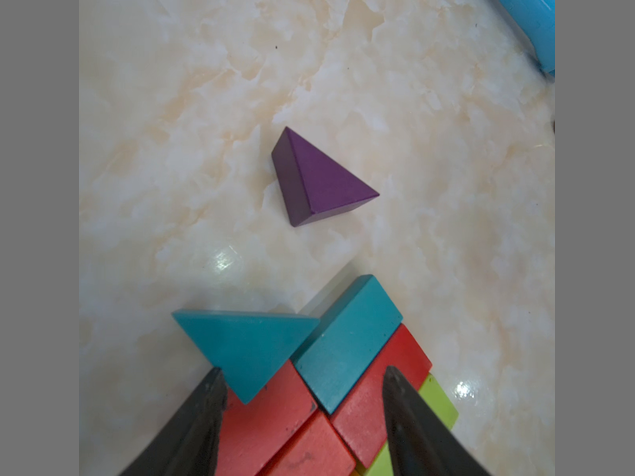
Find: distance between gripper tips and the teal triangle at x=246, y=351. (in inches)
1 inch
